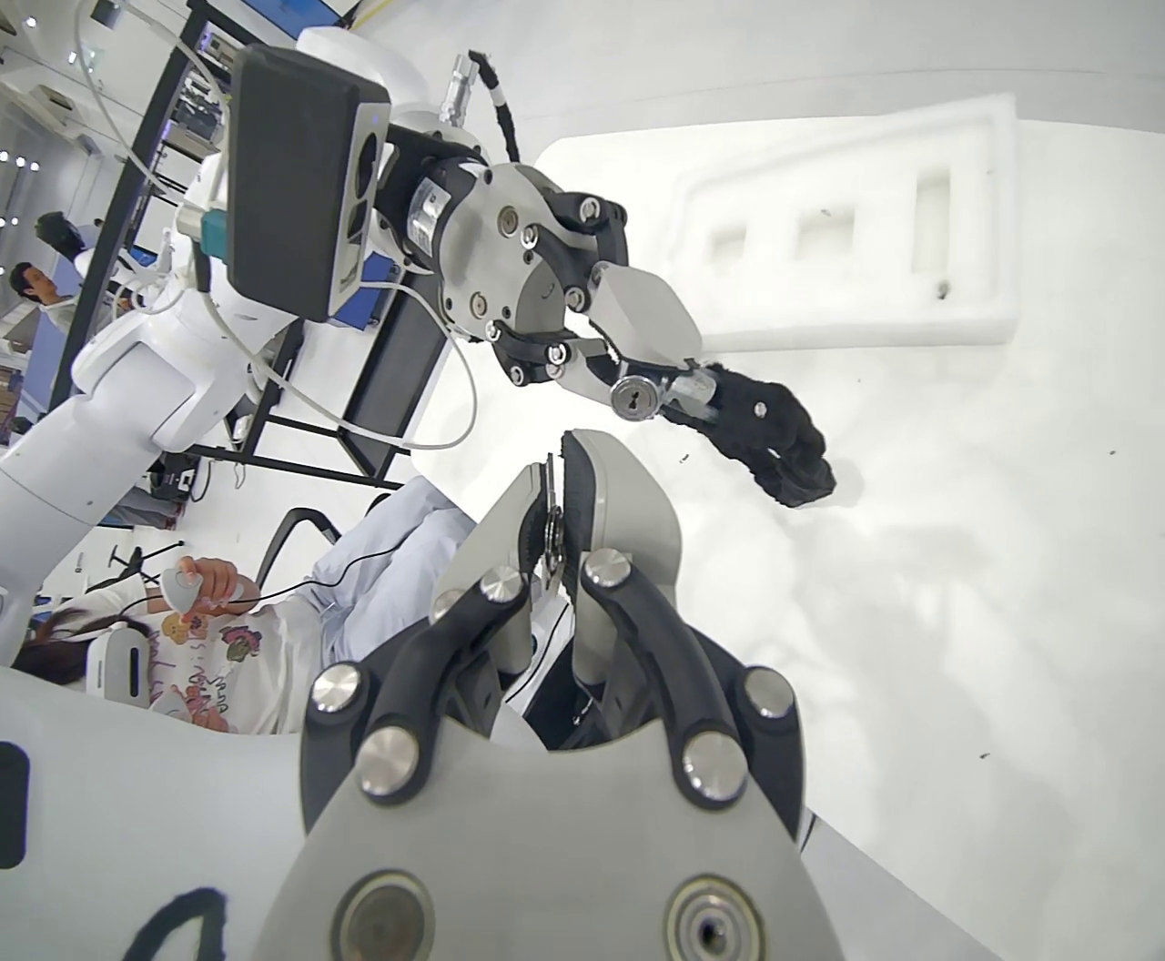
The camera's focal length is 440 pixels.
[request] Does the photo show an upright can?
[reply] no
